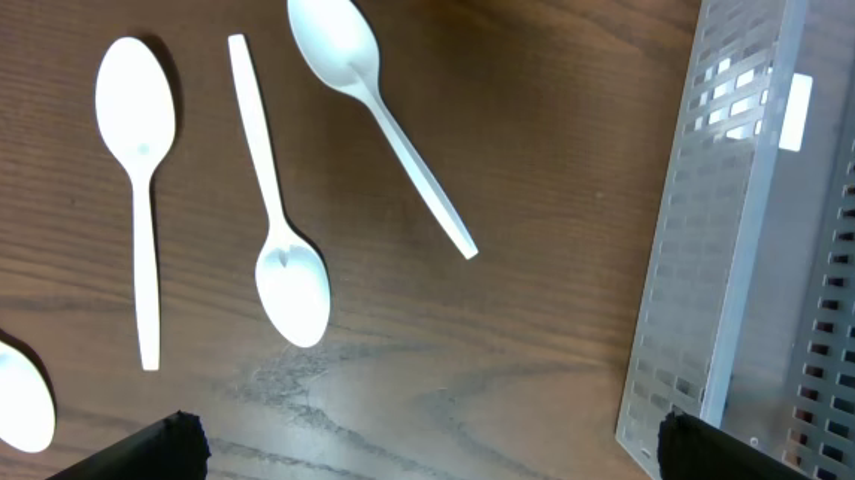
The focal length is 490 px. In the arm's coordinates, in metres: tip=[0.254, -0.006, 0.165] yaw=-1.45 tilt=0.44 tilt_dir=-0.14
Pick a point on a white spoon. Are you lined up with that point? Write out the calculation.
White spoon: at (332, 32)
Spot straight below the gripper: (388, 319)
Offset right in the picture ≈ -0.031 m
Offset up in the picture ≈ 0.153 m
Picture right, in the arm's axes = (cos(yaw), sin(yaw)) = (cos(-1.45), sin(-1.45)) = (0.121, -0.993)
Picture up, in the arm's axes = (-sin(yaw), cos(yaw)) = (0.993, 0.121)
Move = offset right × picture right + offset up × picture up = -0.031 × (0.121, -0.993) + 0.153 × (0.993, 0.121) = (0.148, 0.049) m
Target = tip + move = (0.254, -0.006) + (0.148, 0.049) = (0.402, 0.043) m
Distance to move = √(0.148² + 0.049²) = 0.156 m
Lined up (within 0.02 m)? 0.156 ≥ 0.02, so no
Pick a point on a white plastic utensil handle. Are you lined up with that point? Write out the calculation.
White plastic utensil handle: at (143, 231)
Spot straight below the gripper: (388, 319)
Offset right in the picture ≈ -0.128 m
Offset up in the picture ≈ 0.048 m
Picture right, in the arm's axes = (cos(yaw), sin(yaw)) = (cos(-1.45), sin(-1.45)) = (0.121, -0.993)
Picture up, in the arm's axes = (-sin(yaw), cos(yaw)) = (0.993, 0.121)
Move = offset right × picture right + offset up × picture up = -0.128 × (0.121, -0.993) + 0.048 × (0.993, 0.121) = (0.032, 0.133) m
Target = tip + move = (0.254, -0.006) + (0.032, 0.133) = (0.286, 0.127) m
Distance to move = √(0.032² + 0.133²) = 0.137 m
Lined up (within 0.02 m)? 0.137 ≥ 0.02, so no
